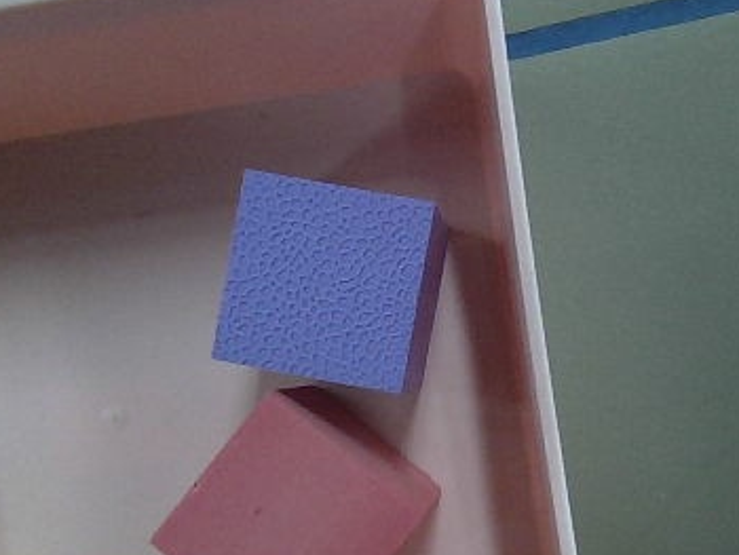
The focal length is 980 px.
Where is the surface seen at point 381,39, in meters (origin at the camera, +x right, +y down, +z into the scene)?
(0.004, -0.080, 0.335)

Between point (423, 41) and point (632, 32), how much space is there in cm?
8.1

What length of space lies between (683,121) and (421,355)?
13.0 centimetres

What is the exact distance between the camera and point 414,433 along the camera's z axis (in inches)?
14.15

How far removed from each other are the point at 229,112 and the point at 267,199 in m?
0.079

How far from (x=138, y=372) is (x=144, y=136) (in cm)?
8.9

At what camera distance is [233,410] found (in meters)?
0.370

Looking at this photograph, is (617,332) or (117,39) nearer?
(117,39)

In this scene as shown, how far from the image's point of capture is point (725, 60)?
35.3cm

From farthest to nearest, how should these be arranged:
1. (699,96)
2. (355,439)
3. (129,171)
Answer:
(129,171) → (699,96) → (355,439)

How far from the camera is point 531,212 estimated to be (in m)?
0.360

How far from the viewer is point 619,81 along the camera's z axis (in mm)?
358

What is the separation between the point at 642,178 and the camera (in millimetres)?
354

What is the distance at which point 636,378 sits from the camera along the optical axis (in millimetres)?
349

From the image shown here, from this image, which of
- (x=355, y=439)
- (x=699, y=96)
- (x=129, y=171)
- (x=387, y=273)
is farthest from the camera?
(x=129, y=171)

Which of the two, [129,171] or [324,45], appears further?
[129,171]

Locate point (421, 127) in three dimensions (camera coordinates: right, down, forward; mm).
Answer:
(20, -56, 367)

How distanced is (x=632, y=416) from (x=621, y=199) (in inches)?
3.16

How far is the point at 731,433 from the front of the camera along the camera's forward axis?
342mm

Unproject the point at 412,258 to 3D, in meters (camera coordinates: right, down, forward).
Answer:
(0.014, -0.006, 0.305)

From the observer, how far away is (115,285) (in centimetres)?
38.1

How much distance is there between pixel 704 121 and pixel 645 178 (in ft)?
0.099
